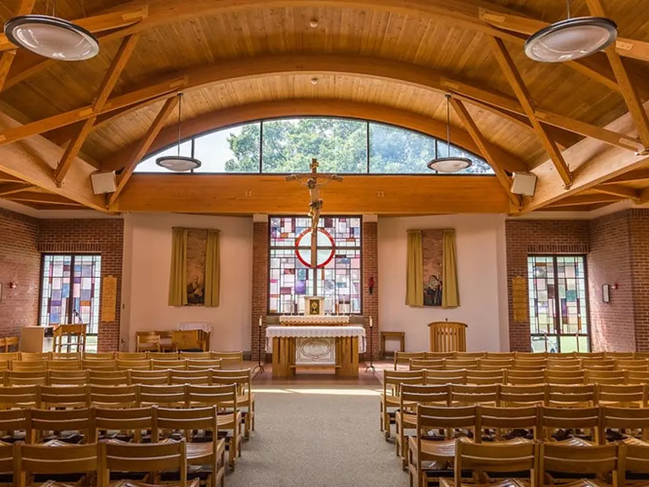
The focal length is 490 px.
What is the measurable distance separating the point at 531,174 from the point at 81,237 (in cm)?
964

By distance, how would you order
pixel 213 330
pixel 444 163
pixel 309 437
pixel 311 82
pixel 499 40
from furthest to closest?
pixel 213 330 → pixel 311 82 → pixel 444 163 → pixel 499 40 → pixel 309 437

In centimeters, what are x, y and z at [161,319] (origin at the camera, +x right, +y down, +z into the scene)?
(-385, 181, 1154)

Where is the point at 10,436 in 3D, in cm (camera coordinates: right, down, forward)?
(-289, 177, 448)

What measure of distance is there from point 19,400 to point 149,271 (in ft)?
24.4

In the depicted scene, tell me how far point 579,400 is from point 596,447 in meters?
1.78

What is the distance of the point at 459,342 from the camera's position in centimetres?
1034

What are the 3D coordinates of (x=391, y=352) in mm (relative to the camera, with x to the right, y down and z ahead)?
(1632, 2684, 11973)

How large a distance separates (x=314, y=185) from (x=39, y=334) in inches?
252

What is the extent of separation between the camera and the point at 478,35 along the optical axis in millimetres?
7002

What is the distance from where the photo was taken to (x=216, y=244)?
466 inches

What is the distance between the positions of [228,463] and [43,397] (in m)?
1.70

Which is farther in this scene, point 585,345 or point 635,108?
point 585,345

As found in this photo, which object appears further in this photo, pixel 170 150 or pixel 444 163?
pixel 170 150

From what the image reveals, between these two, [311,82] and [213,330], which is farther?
[213,330]

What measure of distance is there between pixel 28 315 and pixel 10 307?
29.3 inches

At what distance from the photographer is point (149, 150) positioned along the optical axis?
33.6 feet

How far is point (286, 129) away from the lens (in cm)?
1079

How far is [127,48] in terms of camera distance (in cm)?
614

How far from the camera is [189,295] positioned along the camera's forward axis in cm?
1166

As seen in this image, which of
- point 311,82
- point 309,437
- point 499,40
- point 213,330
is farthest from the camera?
point 213,330

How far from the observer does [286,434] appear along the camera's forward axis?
214 inches

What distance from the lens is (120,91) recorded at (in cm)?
808
